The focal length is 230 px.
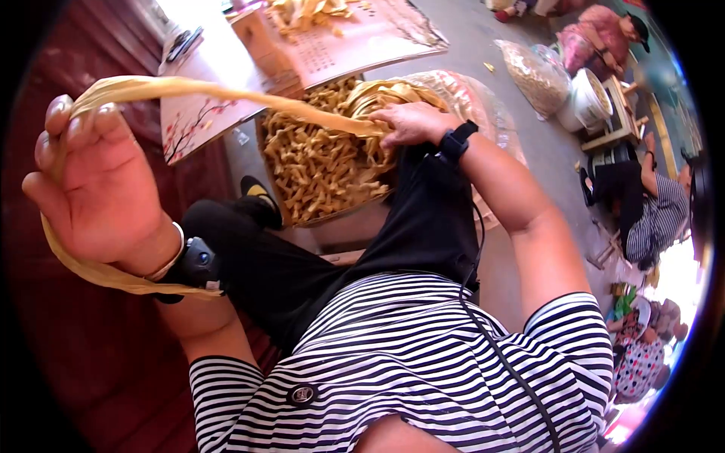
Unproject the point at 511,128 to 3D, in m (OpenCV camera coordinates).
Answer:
(0.471, -0.247, 0.551)

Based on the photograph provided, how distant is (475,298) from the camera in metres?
0.349

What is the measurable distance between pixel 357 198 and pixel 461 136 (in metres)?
0.333

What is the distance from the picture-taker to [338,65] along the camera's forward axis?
34.3 cm

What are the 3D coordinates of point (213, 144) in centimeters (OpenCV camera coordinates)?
(-53.5, -24.6, 73.2)

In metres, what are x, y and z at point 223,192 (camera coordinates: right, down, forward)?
(-0.487, -0.065, 0.756)

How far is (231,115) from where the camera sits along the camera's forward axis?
330 millimetres

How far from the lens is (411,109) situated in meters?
0.345

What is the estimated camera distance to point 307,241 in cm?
78.6

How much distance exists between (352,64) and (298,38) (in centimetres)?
12.9

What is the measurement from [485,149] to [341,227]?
60.7 centimetres

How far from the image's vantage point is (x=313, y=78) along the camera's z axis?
0.335 m

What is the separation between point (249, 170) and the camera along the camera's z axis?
845 mm

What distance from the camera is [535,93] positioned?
81.8 centimetres

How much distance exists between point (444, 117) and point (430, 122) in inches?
0.98

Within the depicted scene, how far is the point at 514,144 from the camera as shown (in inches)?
22.01
